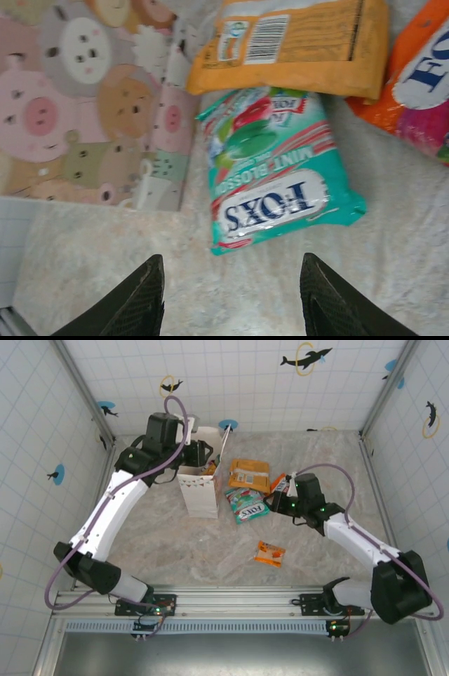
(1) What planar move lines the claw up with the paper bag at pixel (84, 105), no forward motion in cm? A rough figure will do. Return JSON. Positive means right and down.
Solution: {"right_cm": -12, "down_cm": -2}
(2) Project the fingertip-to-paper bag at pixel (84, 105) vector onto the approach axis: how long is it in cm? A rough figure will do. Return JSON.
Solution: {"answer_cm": 14}
